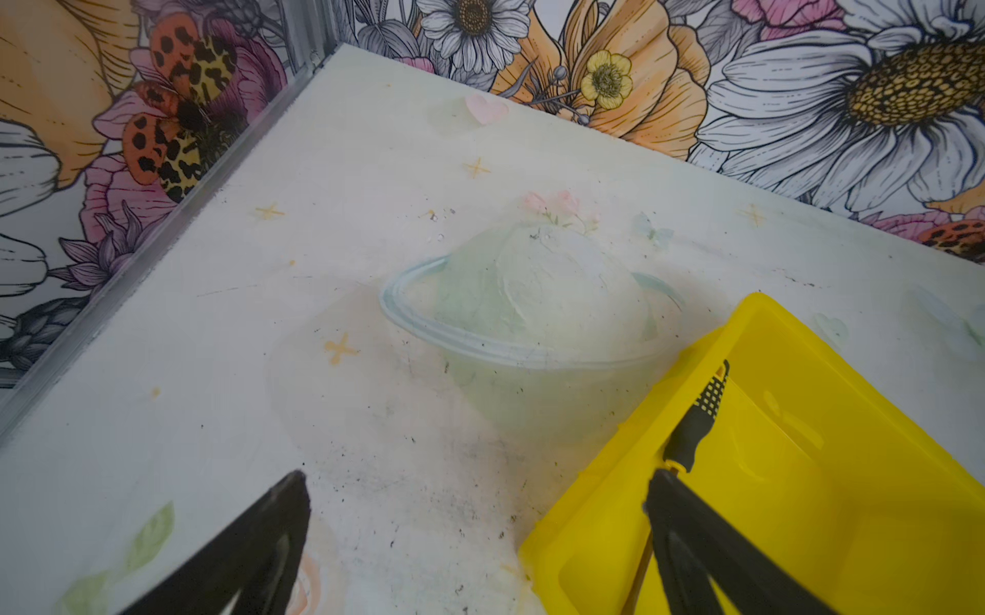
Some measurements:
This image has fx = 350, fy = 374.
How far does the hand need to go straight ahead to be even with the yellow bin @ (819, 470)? 11 cm.
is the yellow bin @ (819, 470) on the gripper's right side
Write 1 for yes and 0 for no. 1
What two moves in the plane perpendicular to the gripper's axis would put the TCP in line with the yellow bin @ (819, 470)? Right by 25 cm, down by 13 cm.
